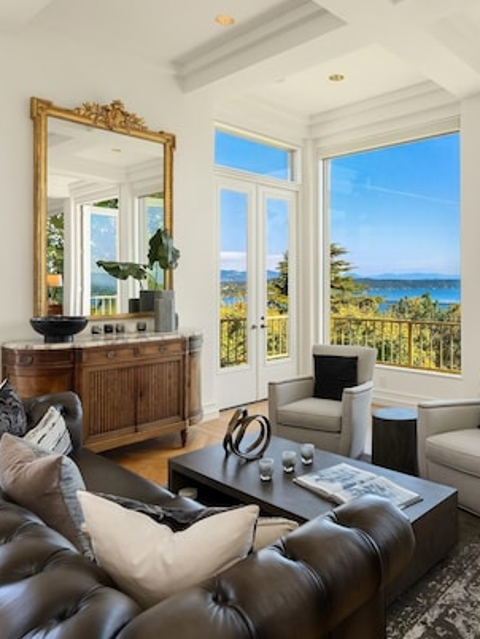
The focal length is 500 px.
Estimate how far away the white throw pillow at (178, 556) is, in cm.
104.7
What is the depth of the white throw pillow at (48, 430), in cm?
226.4
